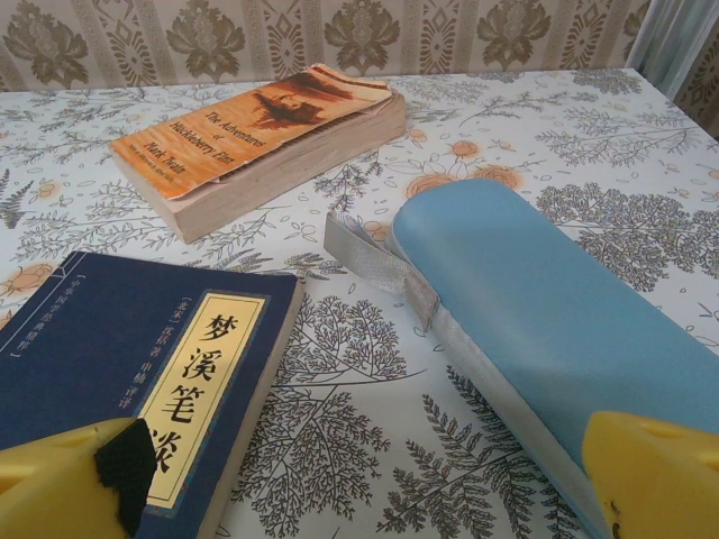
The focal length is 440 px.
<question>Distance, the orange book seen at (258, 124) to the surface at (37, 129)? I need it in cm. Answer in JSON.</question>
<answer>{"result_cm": 18.8}</answer>
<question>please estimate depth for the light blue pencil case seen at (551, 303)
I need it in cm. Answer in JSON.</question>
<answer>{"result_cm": 16.5}</answer>
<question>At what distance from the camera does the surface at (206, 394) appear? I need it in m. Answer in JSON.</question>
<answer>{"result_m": 0.173}</answer>
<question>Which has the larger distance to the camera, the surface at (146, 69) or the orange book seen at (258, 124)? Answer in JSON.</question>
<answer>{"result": "surface at (146, 69)"}</answer>
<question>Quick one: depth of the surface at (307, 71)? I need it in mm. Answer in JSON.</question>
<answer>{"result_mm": 353}</answer>
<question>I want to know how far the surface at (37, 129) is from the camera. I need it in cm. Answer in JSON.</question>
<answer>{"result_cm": 33.5}</answer>
